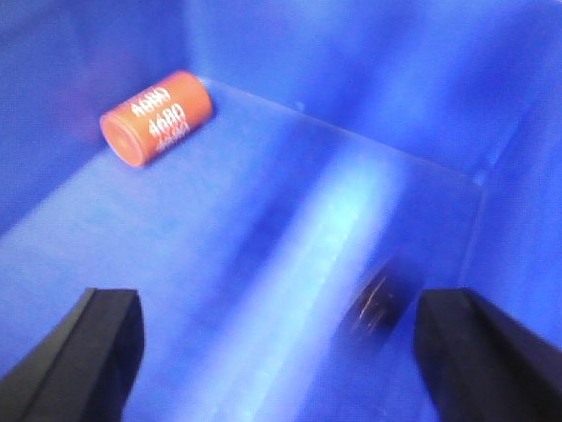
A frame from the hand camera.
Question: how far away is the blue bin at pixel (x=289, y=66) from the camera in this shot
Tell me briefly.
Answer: The depth is 41.0 cm.

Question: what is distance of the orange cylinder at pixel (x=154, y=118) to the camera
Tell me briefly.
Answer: The orange cylinder at pixel (x=154, y=118) sits about 38.6 cm away.

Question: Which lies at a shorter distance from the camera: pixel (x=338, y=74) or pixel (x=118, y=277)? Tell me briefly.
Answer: Pixel (x=118, y=277) is closer to the camera.

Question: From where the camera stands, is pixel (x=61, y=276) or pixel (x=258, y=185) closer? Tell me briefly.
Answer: That's pixel (x=61, y=276).

